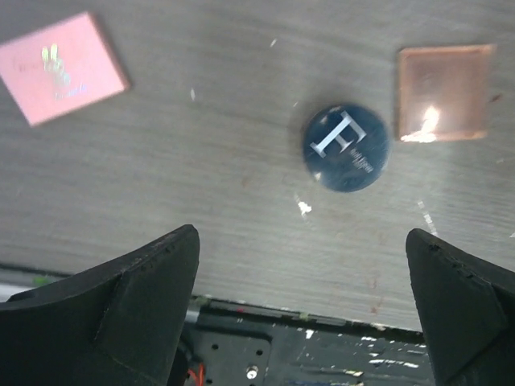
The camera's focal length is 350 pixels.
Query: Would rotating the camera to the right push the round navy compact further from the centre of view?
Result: no
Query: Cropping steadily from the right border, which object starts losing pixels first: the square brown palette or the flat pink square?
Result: the square brown palette
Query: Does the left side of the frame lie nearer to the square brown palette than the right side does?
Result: no
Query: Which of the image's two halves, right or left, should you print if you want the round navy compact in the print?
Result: right
